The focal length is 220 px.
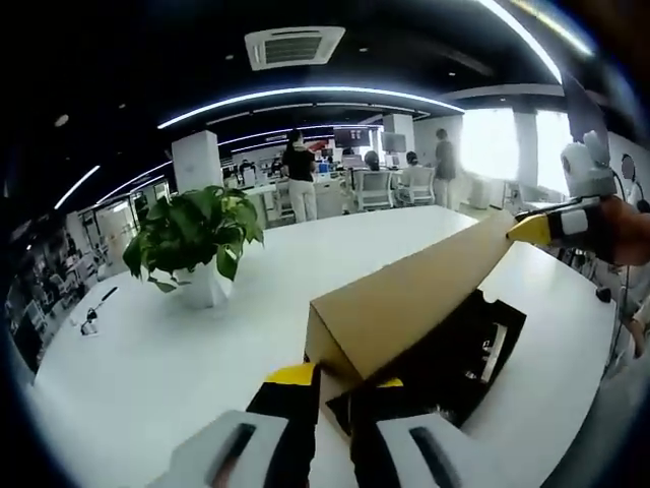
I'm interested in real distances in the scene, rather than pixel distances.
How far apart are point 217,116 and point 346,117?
3587 mm

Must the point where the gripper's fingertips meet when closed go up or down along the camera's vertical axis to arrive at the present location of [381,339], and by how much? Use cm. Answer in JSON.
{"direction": "up", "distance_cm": 2.0}

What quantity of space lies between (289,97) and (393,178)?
9.368 feet

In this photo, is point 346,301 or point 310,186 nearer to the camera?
point 346,301

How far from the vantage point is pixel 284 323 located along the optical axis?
1.349 ft

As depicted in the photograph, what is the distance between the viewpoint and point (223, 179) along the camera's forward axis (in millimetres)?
4809

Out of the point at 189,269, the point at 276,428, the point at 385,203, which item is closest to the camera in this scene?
the point at 276,428

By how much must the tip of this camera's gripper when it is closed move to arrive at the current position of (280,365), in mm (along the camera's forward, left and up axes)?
(195, 87, -117)

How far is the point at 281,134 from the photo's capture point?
5.241 meters

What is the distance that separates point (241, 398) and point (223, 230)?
1.128ft

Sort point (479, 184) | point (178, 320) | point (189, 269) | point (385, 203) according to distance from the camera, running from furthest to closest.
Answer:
point (479, 184), point (385, 203), point (178, 320), point (189, 269)

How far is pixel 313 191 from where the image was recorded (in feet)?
8.796

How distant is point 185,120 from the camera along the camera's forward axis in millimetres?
2946

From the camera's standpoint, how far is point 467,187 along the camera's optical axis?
3.769 m

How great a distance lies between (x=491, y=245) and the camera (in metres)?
0.154

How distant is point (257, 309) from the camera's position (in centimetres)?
45.6

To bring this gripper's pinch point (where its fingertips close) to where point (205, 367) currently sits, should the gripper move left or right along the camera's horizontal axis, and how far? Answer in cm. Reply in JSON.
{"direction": "left", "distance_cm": 23.5}

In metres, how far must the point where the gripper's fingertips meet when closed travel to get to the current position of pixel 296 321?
0.307

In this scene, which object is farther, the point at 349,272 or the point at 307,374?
the point at 349,272

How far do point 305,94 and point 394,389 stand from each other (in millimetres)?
4831

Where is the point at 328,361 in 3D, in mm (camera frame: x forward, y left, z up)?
(91, 3, -44)

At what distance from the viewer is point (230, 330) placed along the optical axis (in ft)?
1.298

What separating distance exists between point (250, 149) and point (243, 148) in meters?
0.225

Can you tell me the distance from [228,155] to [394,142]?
15.453ft

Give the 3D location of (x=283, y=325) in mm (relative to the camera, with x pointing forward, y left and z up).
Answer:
(405, 102, -122)

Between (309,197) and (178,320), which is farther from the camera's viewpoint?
(309,197)

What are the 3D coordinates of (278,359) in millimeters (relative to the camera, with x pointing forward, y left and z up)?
(330, 96, -162)
